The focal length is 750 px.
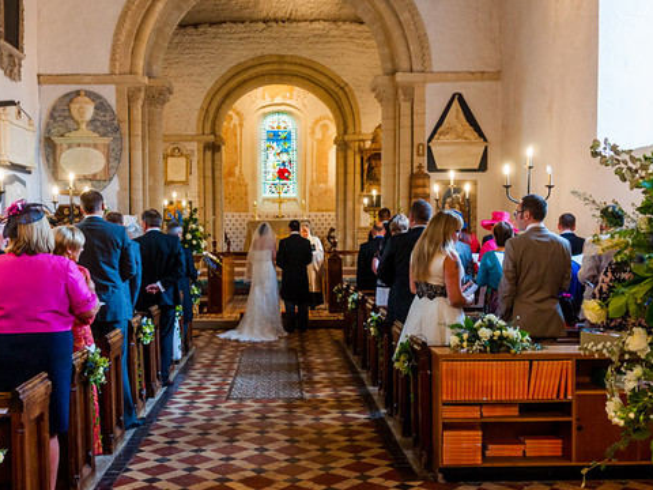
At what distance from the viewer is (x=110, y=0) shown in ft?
42.3

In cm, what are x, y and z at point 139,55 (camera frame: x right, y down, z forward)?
(-325, -329, 1297)

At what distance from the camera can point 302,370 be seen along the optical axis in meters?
8.72

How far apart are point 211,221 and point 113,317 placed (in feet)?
50.0

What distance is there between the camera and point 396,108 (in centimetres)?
1346

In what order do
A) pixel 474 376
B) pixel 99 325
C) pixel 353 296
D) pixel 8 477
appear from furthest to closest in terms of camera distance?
pixel 353 296, pixel 99 325, pixel 474 376, pixel 8 477

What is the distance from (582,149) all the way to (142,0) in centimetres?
784

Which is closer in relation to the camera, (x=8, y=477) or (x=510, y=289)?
(x=8, y=477)

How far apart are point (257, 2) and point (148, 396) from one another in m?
14.2

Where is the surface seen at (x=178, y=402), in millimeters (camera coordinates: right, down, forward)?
(-1410, 1501, 7087)

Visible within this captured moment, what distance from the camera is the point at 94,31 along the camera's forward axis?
12.9 meters

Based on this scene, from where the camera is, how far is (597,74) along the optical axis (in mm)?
8917

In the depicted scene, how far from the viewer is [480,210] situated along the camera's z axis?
13.2 m

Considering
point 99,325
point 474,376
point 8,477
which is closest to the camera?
point 8,477

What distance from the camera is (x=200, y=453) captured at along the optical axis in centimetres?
545

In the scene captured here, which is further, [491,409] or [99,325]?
[99,325]

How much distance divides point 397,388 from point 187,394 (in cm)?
231

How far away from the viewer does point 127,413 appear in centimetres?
614

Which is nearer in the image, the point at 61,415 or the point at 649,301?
the point at 649,301

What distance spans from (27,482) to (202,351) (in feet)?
21.3

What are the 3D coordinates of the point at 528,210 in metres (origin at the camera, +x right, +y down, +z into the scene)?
(1.44, -0.25, 5.45)

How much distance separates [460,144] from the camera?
518 inches

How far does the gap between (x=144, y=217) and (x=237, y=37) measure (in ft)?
46.5
